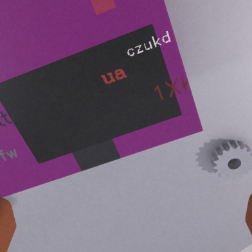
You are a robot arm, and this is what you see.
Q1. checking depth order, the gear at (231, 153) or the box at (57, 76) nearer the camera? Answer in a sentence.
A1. Looking at the gear at (231, 153) and the box at (57, 76), what sits nearer the lens is the box.

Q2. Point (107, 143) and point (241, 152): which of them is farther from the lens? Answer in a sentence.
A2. Comparing how far point (107, 143) and point (241, 152) are from the camera, the farther is point (241, 152).

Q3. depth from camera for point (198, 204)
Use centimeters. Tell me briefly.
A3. The z-distance from the camera to point (198, 204) is 31.2 centimeters.

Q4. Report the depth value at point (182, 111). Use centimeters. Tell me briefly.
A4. Measured from the camera, point (182, 111) is 17.5 centimeters away.

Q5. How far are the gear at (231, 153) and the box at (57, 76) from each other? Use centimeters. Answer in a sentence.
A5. Measured in 3D, the distance from the gear at (231, 153) to the box at (57, 76) is 17.2 centimeters.

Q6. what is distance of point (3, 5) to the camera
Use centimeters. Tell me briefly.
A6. The range from the camera to point (3, 5) is 14.6 centimeters.

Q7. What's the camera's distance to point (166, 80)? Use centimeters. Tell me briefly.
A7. Point (166, 80) is at a depth of 16.6 centimeters.

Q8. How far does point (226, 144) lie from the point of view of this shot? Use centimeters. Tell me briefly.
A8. Along the camera's viewing axis, point (226, 144) is 27.7 centimeters out.

